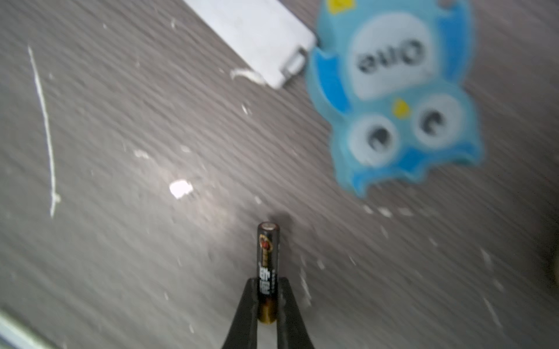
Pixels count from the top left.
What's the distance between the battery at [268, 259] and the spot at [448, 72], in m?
0.093 m
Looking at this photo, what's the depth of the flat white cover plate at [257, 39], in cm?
8.2 cm
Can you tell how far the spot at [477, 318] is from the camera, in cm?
9.5 cm
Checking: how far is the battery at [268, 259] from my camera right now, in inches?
3.3 in
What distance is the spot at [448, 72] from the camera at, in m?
0.068 m
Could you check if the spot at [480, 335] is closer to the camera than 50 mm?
no
